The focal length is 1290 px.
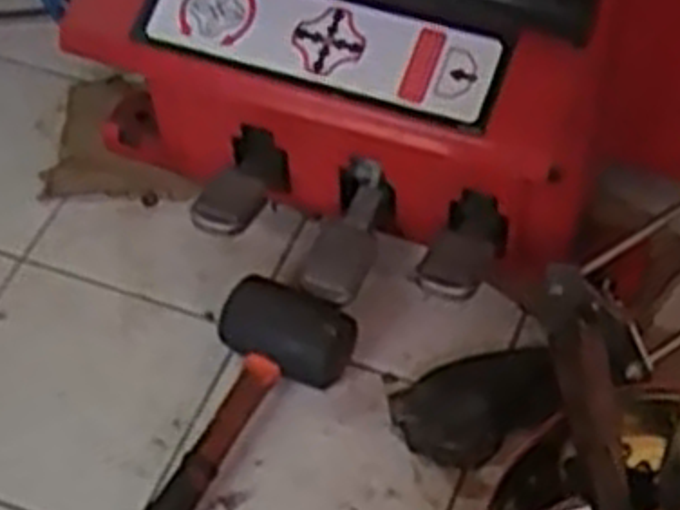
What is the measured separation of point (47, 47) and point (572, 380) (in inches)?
23.40

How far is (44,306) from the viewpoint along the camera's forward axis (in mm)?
1007

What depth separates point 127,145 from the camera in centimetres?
107.7

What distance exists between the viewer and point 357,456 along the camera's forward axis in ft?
3.005

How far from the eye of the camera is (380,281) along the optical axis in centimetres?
98.3

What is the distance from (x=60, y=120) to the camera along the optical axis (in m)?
1.117

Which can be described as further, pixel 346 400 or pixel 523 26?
pixel 346 400

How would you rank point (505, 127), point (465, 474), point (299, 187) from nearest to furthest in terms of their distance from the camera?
1. point (505, 127)
2. point (465, 474)
3. point (299, 187)

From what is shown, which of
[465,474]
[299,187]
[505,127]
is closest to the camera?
[505,127]

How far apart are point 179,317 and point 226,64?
9.22 inches

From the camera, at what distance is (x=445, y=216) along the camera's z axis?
0.997 meters

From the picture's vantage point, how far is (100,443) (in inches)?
36.73

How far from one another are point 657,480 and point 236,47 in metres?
0.408

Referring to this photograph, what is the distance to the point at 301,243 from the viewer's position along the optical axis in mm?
1024

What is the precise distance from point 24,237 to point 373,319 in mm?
293

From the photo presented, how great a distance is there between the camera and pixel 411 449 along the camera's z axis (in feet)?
3.000

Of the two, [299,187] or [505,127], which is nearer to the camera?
[505,127]

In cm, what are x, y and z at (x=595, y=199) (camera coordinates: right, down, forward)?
(20.1, -4.3, 100.8)

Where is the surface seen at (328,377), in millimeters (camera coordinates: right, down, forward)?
(-8, 88, 926)

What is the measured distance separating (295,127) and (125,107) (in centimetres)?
20.0

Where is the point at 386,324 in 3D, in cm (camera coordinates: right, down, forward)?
(3.5, 5.3, 97.2)

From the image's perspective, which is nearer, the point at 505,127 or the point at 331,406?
the point at 505,127

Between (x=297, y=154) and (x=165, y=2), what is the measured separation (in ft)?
0.606
